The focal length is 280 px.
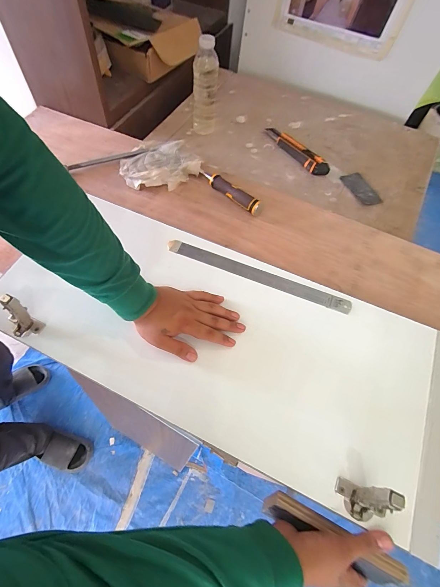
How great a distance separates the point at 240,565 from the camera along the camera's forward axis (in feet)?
0.880

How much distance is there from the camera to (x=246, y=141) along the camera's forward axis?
0.782 metres

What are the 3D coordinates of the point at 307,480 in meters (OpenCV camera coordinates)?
(0.113, 0.248, 0.369)

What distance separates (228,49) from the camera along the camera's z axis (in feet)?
3.894

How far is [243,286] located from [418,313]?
0.316 m

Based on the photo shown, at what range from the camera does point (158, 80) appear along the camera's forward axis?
81.6 cm

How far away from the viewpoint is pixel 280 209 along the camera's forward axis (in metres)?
0.640

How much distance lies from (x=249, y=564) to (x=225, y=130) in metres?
0.884

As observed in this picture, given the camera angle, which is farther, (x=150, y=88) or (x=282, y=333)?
(x=150, y=88)

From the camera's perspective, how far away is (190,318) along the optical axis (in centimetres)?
42.4

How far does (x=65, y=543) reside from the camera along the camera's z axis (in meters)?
0.216

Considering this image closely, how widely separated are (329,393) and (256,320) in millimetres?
153

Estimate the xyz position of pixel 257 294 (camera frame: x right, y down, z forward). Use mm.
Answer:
(62, 6, 505)

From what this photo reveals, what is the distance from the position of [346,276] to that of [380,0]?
0.688 meters

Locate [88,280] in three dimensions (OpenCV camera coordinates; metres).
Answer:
(-0.176, -0.014, 0.360)

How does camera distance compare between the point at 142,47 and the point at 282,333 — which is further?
the point at 142,47

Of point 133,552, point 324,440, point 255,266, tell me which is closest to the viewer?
point 133,552

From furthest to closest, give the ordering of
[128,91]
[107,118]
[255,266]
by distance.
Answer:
[128,91]
[107,118]
[255,266]

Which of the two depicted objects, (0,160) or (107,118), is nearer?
(0,160)

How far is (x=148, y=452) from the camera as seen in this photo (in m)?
1.017

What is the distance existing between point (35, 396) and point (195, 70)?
48.29 inches

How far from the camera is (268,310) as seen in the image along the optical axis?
49.0 centimetres

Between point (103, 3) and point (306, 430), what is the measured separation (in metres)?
1.053
